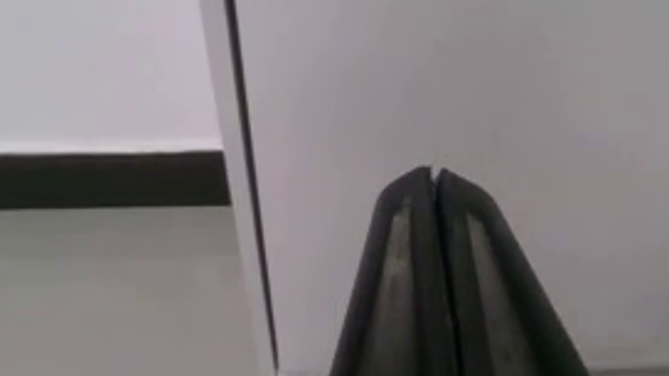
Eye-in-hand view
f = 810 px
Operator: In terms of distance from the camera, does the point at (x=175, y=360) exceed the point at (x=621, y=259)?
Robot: yes
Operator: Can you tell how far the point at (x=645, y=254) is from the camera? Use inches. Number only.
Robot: 15.0
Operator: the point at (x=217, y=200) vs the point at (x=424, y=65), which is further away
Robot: point at (x=217, y=200)
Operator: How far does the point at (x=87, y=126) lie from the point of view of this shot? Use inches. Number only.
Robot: 24.2
